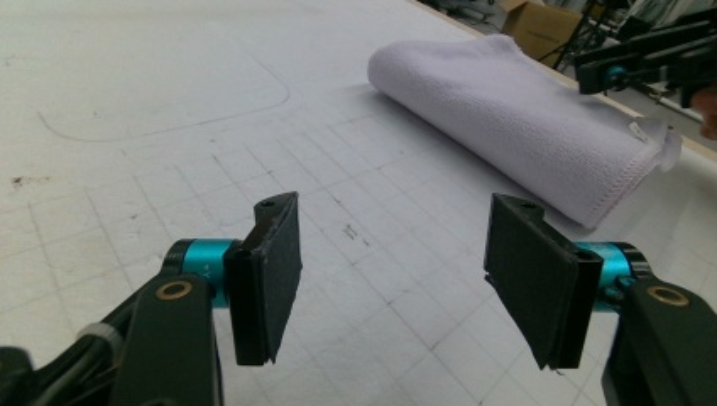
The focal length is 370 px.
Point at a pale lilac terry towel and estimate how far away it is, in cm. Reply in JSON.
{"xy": [579, 151], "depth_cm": 20.4}
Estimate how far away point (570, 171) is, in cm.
20.6
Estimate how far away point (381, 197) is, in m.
0.204
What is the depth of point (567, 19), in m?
2.356
